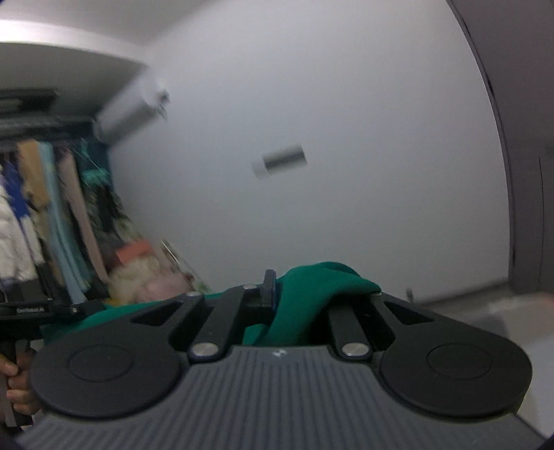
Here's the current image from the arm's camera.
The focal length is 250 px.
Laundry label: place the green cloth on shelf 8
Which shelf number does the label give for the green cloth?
shelf 8
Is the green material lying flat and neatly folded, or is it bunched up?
It is bunched up and draped in the gripper.
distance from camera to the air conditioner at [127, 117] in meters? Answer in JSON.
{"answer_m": 1.76}
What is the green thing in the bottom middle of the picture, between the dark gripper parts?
a piece of green cloth
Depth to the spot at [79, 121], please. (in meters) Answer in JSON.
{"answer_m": 1.57}
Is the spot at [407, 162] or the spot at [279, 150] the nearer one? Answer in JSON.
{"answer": "spot at [407, 162]"}
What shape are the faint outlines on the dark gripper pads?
oval
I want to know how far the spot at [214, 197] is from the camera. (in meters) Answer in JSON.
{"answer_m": 1.77}
